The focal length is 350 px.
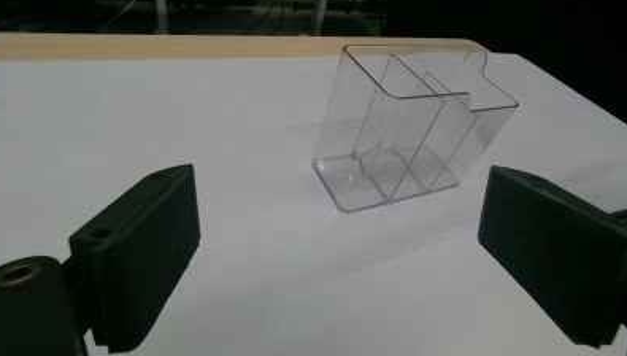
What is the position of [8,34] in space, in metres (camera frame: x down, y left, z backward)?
(-0.150, 0.317, -0.362)

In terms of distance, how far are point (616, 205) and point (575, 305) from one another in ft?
1.178

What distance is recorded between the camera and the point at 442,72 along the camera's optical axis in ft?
0.898

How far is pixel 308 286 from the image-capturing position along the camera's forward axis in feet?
0.684

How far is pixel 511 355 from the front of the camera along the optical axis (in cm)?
20.3

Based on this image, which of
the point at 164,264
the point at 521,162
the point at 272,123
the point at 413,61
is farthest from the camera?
the point at 521,162

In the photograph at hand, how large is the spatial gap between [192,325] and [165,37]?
36.7cm

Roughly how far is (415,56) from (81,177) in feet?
0.813

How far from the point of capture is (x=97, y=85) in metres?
0.303

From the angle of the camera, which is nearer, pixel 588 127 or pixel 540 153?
pixel 540 153

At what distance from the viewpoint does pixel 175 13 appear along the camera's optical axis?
1836 millimetres

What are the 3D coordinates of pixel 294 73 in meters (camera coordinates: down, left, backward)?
(-0.116, 0.021, -0.384)

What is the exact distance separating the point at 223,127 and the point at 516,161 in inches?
11.60

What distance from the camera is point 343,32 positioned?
212.8 cm

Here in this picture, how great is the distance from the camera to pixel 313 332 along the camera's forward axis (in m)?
0.189

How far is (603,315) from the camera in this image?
0.066m

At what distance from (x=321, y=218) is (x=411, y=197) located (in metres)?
0.085

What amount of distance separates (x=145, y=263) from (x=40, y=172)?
0.214 meters

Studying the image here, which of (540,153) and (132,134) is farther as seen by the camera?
(540,153)

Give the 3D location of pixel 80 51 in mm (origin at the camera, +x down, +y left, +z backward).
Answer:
(-133, 246, -365)

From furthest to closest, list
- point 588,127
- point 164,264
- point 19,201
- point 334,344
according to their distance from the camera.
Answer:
1. point 588,127
2. point 19,201
3. point 334,344
4. point 164,264

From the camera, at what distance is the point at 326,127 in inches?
10.06

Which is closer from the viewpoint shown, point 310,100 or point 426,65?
point 426,65
